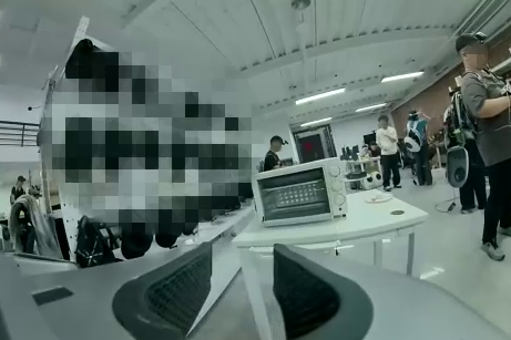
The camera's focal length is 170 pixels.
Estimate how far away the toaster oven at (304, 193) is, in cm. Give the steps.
True size ≈ 41.4 cm
Edge pixels: (256, 202), (344, 186)
Apparent size = √((344 - 256)² + (202 - 186)²) = 89 px
Distance = focal length · true size / apparent size = 170 · 41.4 / 89 = 79.1 cm
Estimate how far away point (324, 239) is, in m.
0.54
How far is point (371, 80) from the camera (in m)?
3.46
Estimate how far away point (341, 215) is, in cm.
67.5
